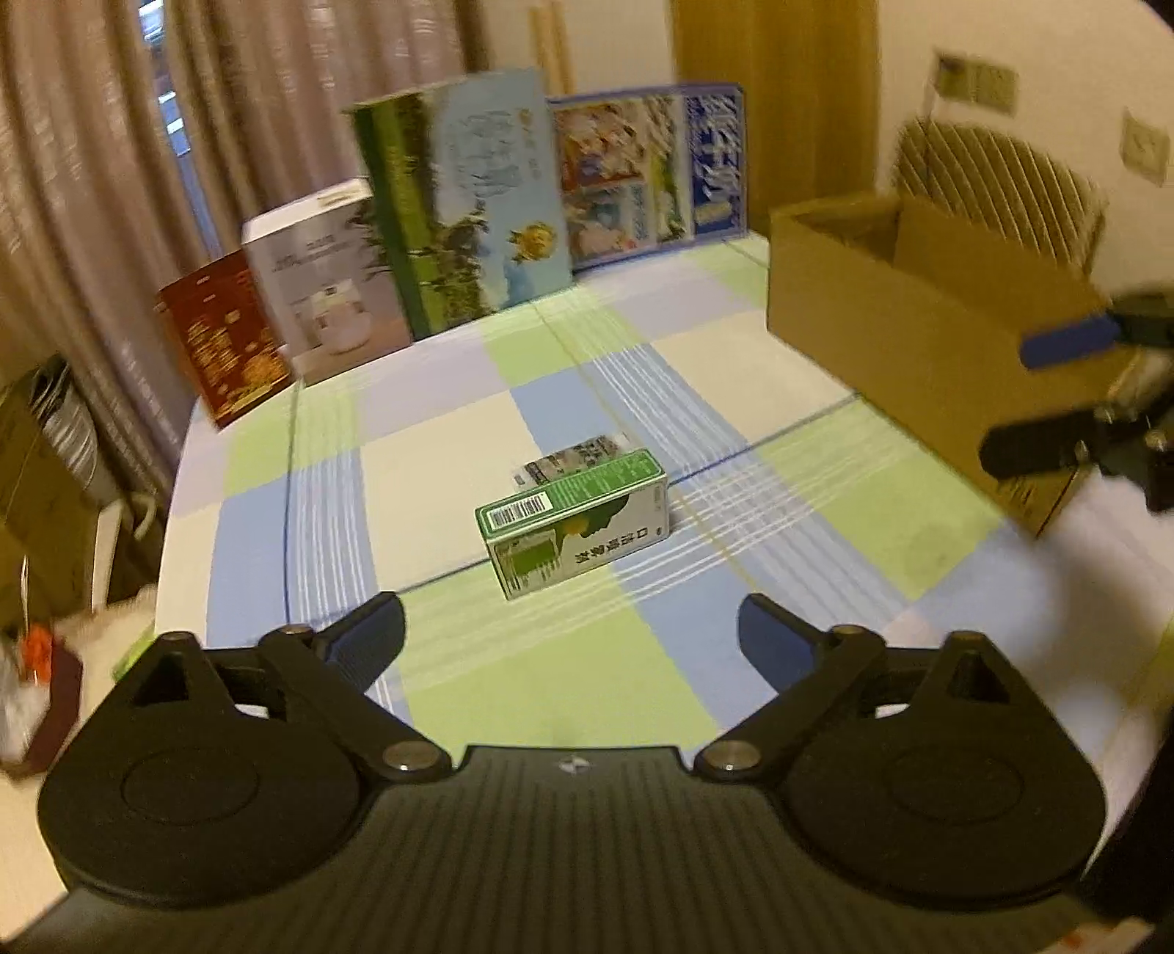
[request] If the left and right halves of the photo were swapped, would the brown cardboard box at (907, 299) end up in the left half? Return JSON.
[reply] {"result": "yes"}
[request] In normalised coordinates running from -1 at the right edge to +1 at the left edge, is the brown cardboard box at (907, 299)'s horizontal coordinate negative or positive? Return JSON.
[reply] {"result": "negative"}
